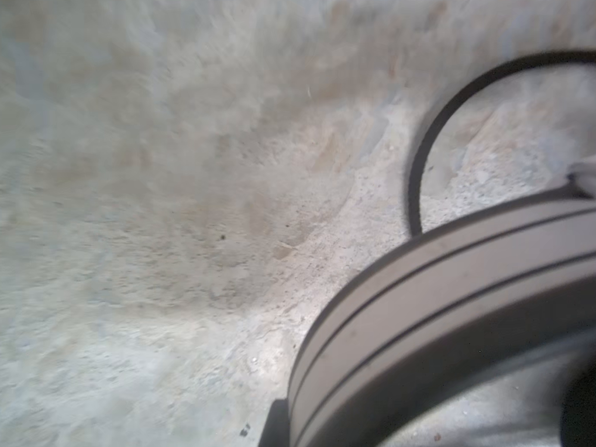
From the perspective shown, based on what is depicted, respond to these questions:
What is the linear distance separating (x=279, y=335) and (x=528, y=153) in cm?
13.3

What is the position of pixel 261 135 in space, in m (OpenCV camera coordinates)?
(-0.016, -0.034, 0.124)

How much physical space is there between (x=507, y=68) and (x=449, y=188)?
0.049m

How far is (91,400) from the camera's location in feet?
0.437

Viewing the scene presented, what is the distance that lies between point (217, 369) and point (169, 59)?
0.129m

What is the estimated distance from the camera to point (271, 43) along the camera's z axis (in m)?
0.120

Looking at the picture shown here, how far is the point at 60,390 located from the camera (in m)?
0.132

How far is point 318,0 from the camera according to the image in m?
0.120

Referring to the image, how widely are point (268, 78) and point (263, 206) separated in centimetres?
4.8

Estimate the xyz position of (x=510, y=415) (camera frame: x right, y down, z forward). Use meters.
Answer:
(0.110, 0.093, 0.145)

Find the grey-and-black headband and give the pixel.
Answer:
(495,287)

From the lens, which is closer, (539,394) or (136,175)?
(136,175)

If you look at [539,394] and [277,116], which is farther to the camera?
[539,394]

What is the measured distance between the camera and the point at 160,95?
12.0cm

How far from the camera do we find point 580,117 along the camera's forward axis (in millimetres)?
130

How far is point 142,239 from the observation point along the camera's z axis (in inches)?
4.97

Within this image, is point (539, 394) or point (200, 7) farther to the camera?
point (539, 394)

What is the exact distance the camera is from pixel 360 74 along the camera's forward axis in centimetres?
12.3
